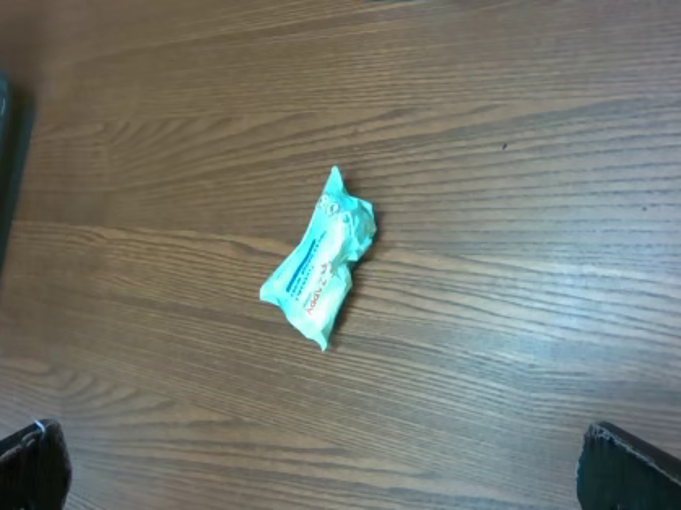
[request] Guess how far the spot at pixel (264, 403) is from the lens. I need it in inches. Use a full sentence.
[reply] The range from the camera to the spot at pixel (264, 403) is 18.1 in.
[request] Which of the two, the spot at pixel (616, 374) or the spot at pixel (446, 312), is further from the camera? Use a full sentence.
[reply] Comparing the spot at pixel (616, 374) with the spot at pixel (446, 312), the object at greater depth is the spot at pixel (446, 312).
[request] is the spot at pixel (571, 4) closer than 7 in to the camera
Reply YES or NO.
[reply] NO
[request] From the camera, how far is the spot at pixel (649, 62) (inches)? Use a full sentence.
[reply] The z-distance from the camera to the spot at pixel (649, 62) is 14.8 in.
[request] What's the distance from my viewpoint to the spot at pixel (659, 164) (inches)? Use a full sentence.
[reply] The camera depth at the spot at pixel (659, 164) is 14.3 in.
[request] Estimate the distance between the camera and the spot at pixel (291, 351). I need it in inches. Use a full sentence.
[reply] From the viewpoint of this photo, the spot at pixel (291, 351) is 18.0 in away.
[request] Straight-line distance, the spot at pixel (649, 62) to the spot at pixel (659, 164) (inches)? Use a full sentence.
[reply] Measured point to point, the spot at pixel (649, 62) and the spot at pixel (659, 164) are 3.0 in apart.
